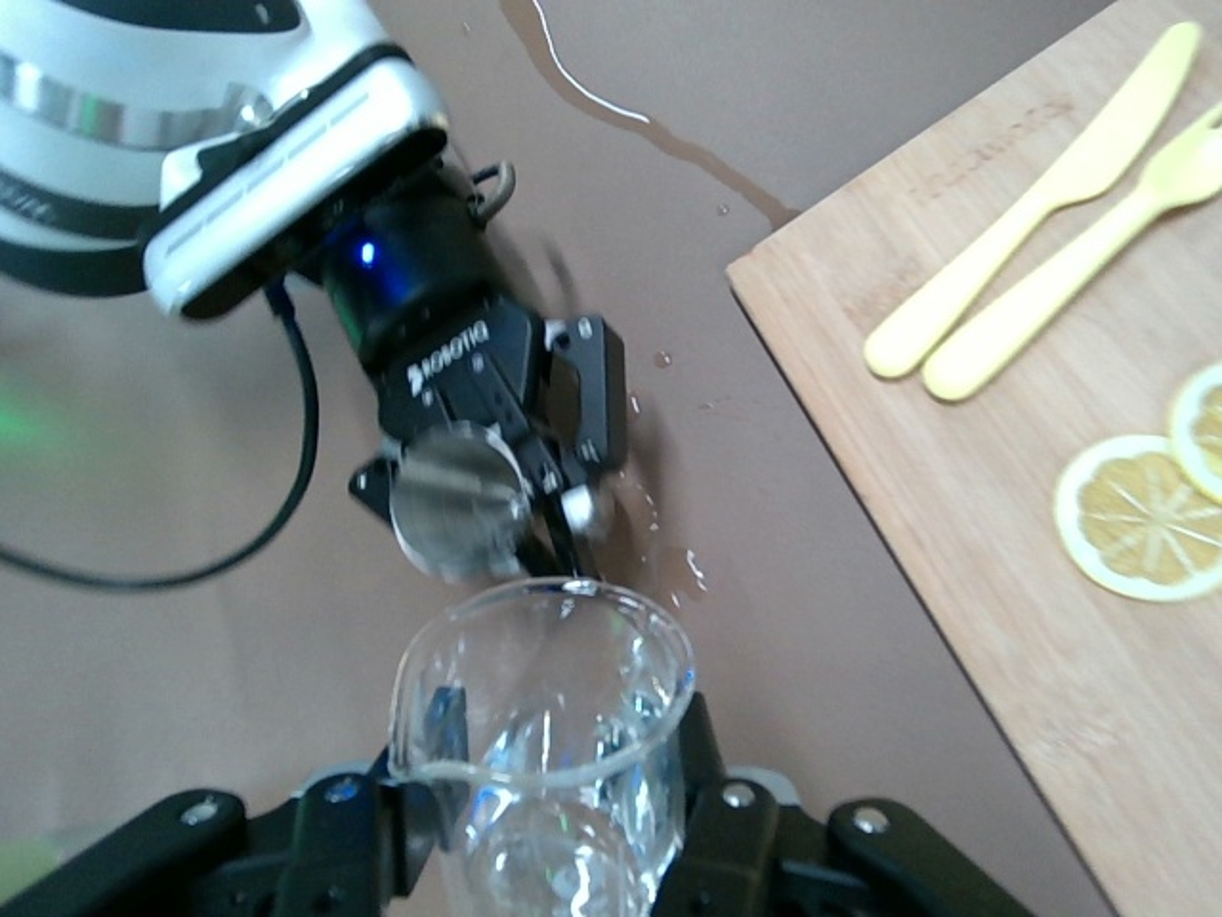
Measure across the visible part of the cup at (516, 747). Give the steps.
True span ≈ 5.1 cm
Edges: (390, 747), (676, 747)
Apparent span = 676 − 390 = 286 px
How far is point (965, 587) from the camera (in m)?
0.281
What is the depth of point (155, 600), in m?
0.492
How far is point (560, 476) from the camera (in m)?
0.244
